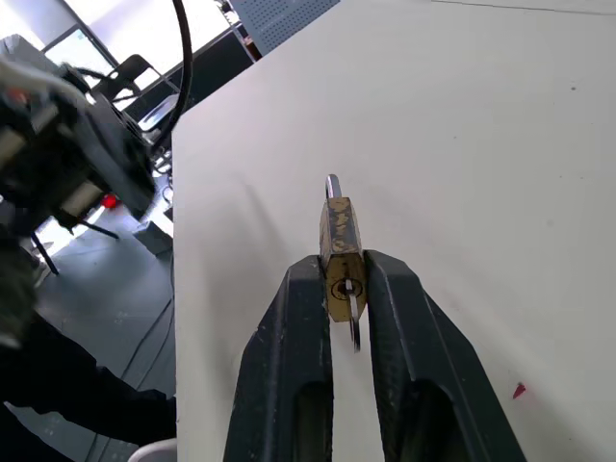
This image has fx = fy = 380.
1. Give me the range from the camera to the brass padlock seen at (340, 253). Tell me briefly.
Approximately 0.092 metres.
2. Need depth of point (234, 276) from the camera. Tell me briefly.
I'd say 0.280 metres.
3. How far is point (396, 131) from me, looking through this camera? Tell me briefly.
It's roughly 0.296 metres from the lens.
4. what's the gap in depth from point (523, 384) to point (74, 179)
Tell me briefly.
Approximately 0.032 metres.
